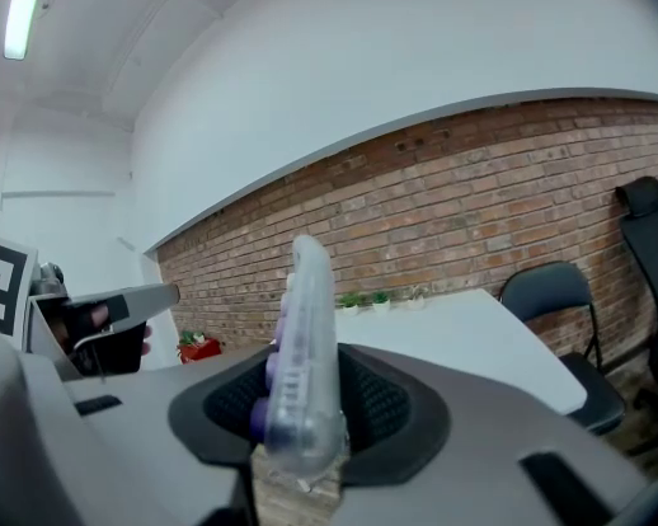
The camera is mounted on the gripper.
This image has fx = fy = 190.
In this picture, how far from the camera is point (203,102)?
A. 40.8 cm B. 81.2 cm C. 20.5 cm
B

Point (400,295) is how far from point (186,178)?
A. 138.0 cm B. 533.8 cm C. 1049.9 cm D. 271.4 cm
A

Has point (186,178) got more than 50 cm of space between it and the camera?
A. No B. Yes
B

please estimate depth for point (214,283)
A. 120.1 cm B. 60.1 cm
A

